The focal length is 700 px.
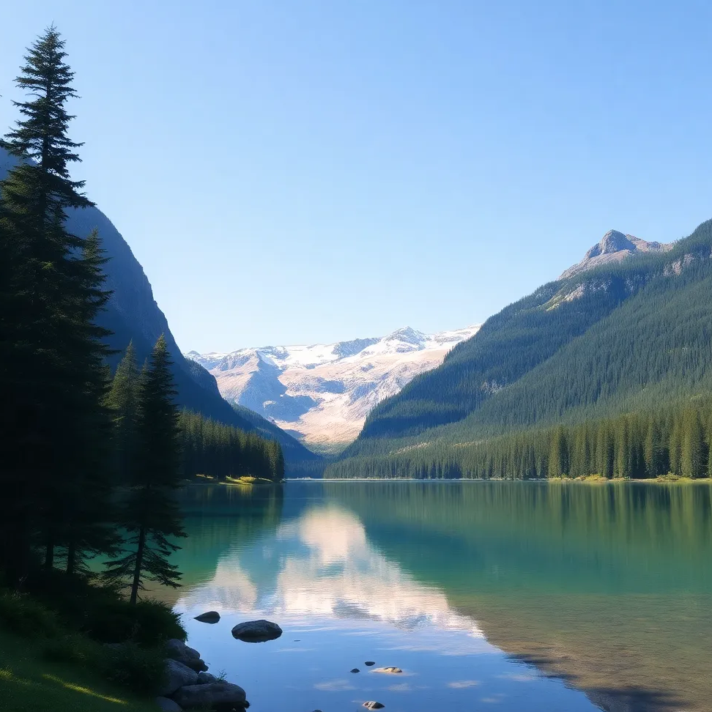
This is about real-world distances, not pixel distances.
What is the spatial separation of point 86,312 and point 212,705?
19285 mm

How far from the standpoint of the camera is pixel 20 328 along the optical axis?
28.6m

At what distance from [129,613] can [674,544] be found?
179ft

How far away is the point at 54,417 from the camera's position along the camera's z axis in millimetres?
29213

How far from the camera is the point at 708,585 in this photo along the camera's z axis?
4647 cm

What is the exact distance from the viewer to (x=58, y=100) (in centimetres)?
3224

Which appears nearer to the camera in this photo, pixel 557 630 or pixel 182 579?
pixel 557 630

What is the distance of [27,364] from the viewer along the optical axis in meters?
28.5

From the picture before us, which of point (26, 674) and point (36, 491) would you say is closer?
point (26, 674)

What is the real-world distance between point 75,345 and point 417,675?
2032cm

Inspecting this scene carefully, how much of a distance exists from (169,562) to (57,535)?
2953 centimetres

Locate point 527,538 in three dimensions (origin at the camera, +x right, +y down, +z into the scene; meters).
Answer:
(18.60, 19.81, 75.77)

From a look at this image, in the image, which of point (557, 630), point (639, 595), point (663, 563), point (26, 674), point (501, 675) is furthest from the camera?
point (663, 563)

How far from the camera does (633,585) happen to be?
47.1 meters

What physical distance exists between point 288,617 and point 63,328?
69.9 feet

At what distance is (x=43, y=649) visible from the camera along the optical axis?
20949 mm

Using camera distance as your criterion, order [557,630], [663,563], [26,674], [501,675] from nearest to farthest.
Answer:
[26,674] → [501,675] → [557,630] → [663,563]

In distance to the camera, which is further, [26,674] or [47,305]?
[47,305]

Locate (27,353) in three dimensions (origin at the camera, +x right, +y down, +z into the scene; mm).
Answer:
(-13193, -100, 27984)

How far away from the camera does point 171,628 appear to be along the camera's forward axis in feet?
101

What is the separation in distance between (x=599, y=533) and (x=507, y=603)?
38.8m

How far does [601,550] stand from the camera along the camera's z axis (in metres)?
64.3

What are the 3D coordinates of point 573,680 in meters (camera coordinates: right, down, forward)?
(8.54, 12.76, 27.39)
